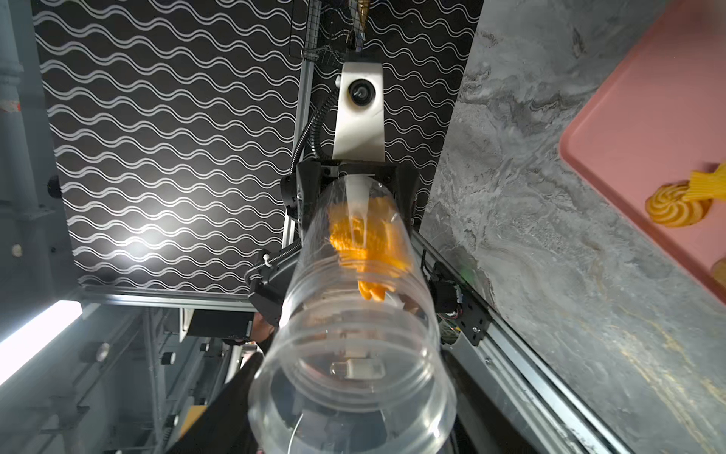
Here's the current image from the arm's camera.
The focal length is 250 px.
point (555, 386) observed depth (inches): 13.9
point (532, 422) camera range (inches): 14.5
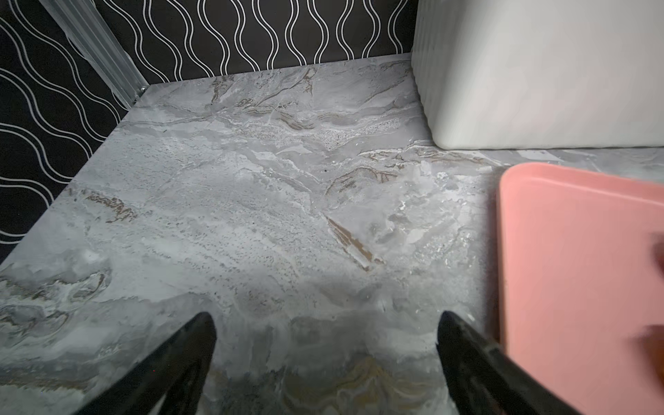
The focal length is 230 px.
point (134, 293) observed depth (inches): 6.5
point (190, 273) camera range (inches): 6.7
